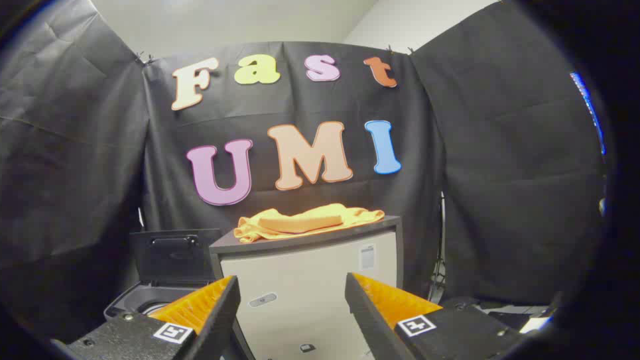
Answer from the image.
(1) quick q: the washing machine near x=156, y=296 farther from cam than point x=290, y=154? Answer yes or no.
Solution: no
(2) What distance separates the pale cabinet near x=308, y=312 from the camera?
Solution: 37.0 cm
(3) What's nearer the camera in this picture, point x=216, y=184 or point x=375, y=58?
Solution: point x=216, y=184
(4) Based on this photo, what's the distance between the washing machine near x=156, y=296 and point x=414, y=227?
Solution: 111.0 cm
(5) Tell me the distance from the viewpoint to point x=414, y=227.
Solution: 95.6 cm
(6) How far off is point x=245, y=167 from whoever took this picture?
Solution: 85.9 cm
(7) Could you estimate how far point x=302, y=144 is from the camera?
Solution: 88.5 cm
